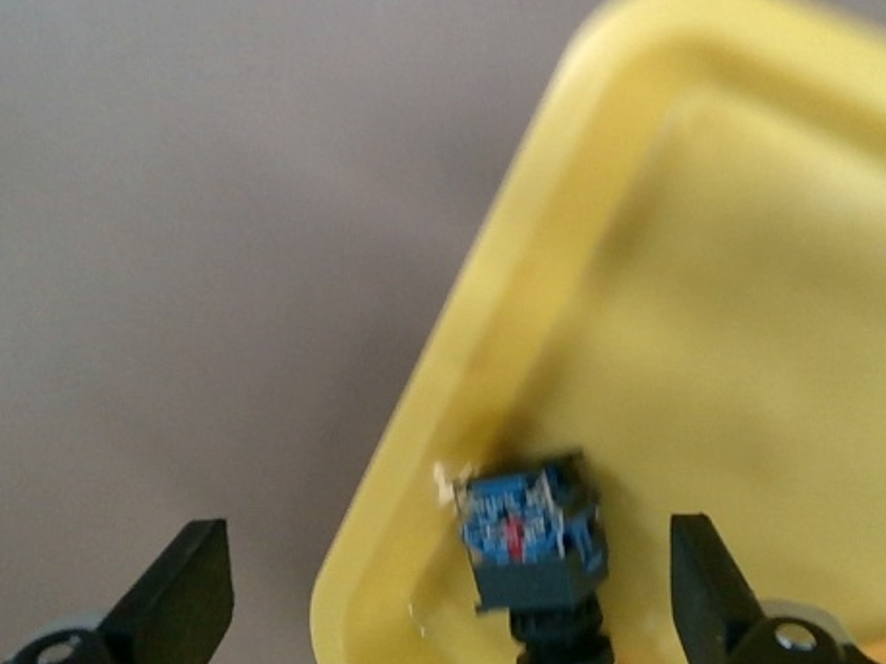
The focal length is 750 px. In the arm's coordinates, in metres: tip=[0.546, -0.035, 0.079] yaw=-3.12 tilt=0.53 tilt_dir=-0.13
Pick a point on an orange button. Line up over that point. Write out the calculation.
Orange button: at (540, 554)
Spot straight below the gripper: (596, 434)
Offset right in the picture ≈ -0.006 m
Offset up in the picture ≈ -0.028 m
Picture right, in the arm's axes = (cos(yaw), sin(yaw)) = (cos(-3.12), sin(-3.12)) = (-1.000, -0.022)
Picture up, in the arm's axes = (-sin(yaw), cos(yaw)) = (0.022, -1.000)
Move = offset right × picture right + offset up × picture up = -0.006 × (-1.000, -0.022) + (-0.028) × (0.022, -1.000) = (0.005, 0.028) m
Target = tip + move = (0.546, -0.035) + (0.005, 0.028) = (0.551, -0.007) m
Length of the move = √(0.005² + 0.028²) = 0.028 m
Lined up to begin with (within 0.02 m)? 0.028 ≥ 0.02, so no
